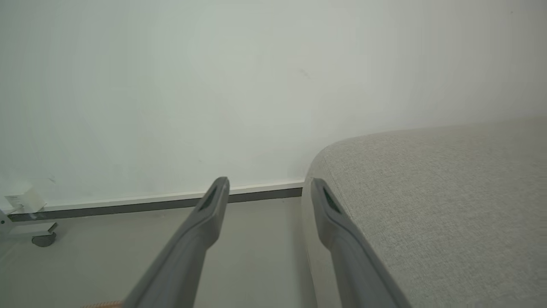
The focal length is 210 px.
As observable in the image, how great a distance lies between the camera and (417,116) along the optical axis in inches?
24.69

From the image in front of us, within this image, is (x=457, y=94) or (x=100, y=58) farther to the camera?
(x=457, y=94)

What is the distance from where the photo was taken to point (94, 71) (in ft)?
1.743

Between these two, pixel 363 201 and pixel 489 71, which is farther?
pixel 489 71

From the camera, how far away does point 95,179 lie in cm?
71.7

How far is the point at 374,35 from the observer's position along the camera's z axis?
19.98 inches

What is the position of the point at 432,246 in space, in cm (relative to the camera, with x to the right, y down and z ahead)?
(15.4, 7.4, 19.6)

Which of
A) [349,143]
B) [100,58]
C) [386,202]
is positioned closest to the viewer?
[386,202]

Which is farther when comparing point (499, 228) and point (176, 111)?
point (176, 111)

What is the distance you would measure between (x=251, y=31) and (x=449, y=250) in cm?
55.9

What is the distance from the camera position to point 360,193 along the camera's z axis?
11.19 inches

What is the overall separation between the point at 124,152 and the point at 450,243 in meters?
0.812

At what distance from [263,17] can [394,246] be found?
535mm

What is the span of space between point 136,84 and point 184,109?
0.439 feet

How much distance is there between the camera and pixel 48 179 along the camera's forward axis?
71.2 centimetres

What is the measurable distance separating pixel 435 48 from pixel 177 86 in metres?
0.689

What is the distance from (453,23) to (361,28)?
23.6 centimetres

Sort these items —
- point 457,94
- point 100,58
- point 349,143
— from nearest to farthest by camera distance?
point 349,143 → point 100,58 → point 457,94

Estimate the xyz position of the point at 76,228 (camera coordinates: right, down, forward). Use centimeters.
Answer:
(-74.0, 22.1, 75.5)

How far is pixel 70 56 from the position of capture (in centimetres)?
50.9

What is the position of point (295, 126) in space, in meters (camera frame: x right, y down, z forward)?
(0.069, -0.132, 0.637)

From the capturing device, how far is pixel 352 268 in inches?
2.54

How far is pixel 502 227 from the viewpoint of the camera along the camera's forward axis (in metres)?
0.186
